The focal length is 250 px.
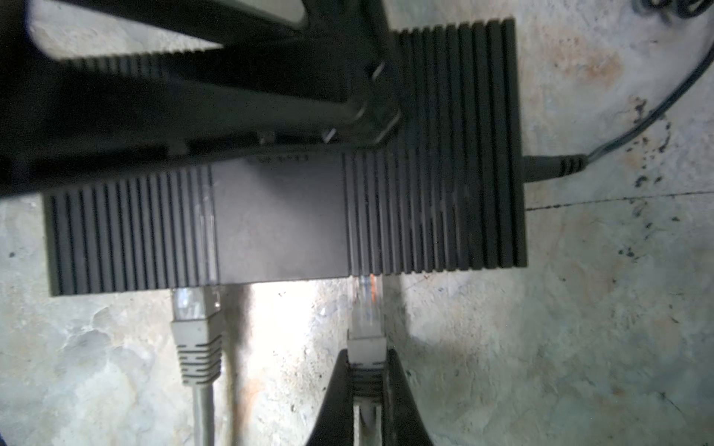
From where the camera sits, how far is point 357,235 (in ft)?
0.25

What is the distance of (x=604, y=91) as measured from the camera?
9.5 cm

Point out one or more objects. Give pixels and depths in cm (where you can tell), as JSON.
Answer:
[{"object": "black power lead", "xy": [553, 166], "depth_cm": 8.7}, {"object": "black ribbed switch", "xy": [286, 216]}, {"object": "grey plug", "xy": [365, 319]}]

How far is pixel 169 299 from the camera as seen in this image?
100mm

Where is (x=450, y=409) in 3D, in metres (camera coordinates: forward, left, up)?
(0.099, -0.032, -0.070)

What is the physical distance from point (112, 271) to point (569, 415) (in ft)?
0.56

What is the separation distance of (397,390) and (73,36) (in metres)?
0.17

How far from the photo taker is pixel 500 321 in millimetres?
98

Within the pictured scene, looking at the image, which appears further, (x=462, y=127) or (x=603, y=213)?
(x=603, y=213)

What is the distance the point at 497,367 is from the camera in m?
0.10

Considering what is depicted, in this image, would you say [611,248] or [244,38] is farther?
[611,248]

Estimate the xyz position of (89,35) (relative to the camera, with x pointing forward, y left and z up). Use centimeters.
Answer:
(10.0, 11.1, 6.9)

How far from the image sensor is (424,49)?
76 millimetres

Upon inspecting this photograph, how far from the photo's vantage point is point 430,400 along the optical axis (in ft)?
0.33

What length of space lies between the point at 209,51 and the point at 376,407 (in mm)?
114

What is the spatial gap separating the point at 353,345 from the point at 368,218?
3.9 centimetres

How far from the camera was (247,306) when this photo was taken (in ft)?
0.33
